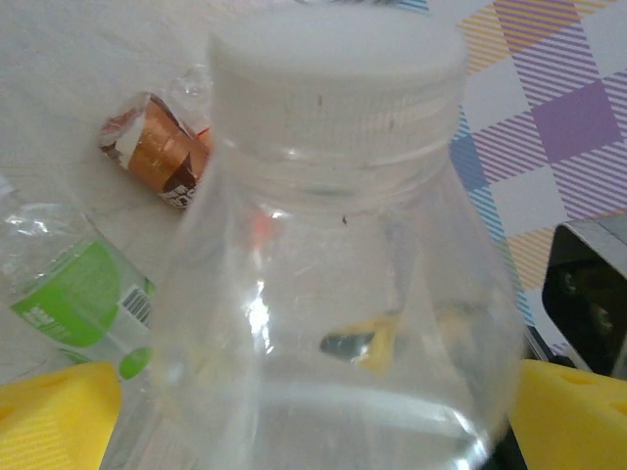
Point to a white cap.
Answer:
(339, 59)

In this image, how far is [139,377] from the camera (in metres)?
0.227

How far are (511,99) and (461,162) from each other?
11.6cm

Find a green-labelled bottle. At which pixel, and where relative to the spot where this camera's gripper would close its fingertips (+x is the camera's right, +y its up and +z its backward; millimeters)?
(78, 295), offset (-125, 3, -114)

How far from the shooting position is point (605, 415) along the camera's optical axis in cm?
6.4

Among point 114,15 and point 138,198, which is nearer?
point 138,198

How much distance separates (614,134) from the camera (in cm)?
51.6

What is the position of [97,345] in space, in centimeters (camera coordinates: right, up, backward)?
(-11.7, -6.0, -21.2)

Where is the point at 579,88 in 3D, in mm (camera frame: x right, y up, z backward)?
(381, 207, -533)

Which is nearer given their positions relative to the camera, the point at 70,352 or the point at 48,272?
the point at 48,272

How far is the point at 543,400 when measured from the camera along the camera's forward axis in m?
0.079

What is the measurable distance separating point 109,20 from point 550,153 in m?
0.582

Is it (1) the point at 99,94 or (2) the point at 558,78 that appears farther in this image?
(2) the point at 558,78

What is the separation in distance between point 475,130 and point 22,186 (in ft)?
1.976

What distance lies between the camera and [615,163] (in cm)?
51.9

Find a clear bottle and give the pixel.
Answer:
(333,295)

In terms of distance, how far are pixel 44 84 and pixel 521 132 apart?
600mm

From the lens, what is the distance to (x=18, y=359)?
22.4 centimetres

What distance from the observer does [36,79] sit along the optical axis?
0.275m

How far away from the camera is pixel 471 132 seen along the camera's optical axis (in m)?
0.620
